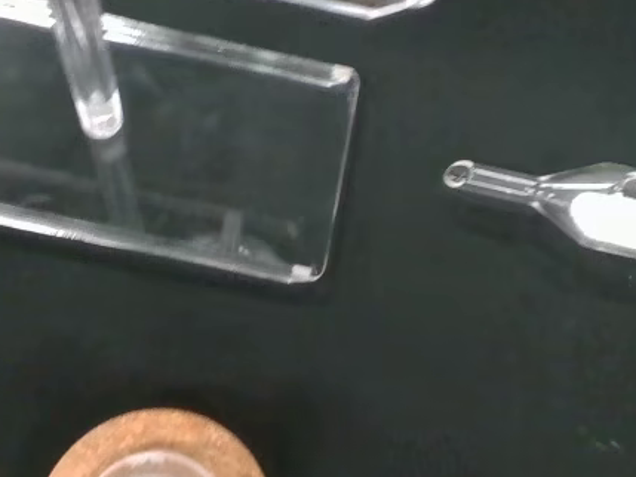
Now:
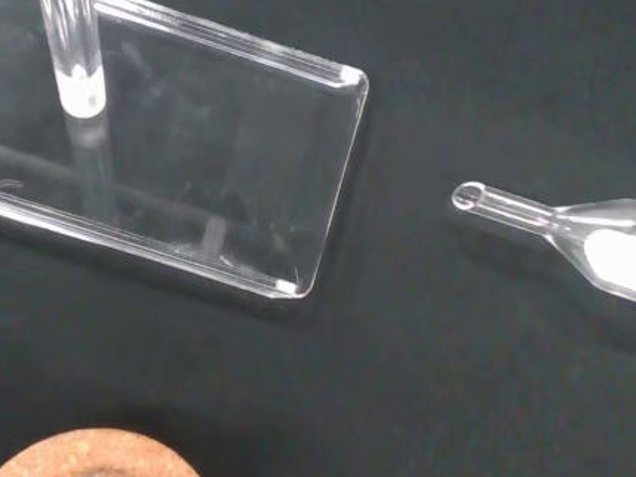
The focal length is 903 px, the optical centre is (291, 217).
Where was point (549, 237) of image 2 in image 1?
[535, 204]
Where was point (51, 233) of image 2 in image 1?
[84, 244]
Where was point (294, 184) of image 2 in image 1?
[299, 177]
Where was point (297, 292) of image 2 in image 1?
[311, 275]
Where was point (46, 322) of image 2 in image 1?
[91, 322]
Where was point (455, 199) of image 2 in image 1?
[447, 178]
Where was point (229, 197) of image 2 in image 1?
[242, 195]
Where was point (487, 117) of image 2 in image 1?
[470, 98]
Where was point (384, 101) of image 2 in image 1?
[375, 93]
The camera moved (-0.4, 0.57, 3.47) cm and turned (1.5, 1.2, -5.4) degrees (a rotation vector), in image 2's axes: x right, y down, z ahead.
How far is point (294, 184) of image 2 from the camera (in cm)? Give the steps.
Match in image 1: (299, 177)
Lens distortion: small
With the camera's turn undone = (299, 177) rotated by (-1.5, -1.2, 5.4) degrees = (283, 201)
Shift in y = 201 - 184 = 17 px
Pixels from centre = 201 - 217 = -16 px
Depth = (focal length * move down - pixels from centre * move ahead) / shift = (903 * 0.57 - (-16) * 3.47) / 17 = (514.71 - (-55.52)) / 17 = 570.23 / 17 = 33.5 cm
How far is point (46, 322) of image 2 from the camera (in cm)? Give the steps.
Match in image 1: (91, 322)
Lens distortion: small
With the camera's turn undone = (91, 322) rotated by (-1.5, -1.2, 5.4) degrees = (60, 326)
Shift in x = 60 - 46 = 14 px
Pixels from centre = 60 - 291 = -231 px
Depth = (focal length * move right - pixels from centre * move ahead) / shift = (903 * (-0.4) - (-231) * 3.47) / 14 = (-361.2 - (-801.57)) / 14 = 440.37 / 14 = 31.5 cm
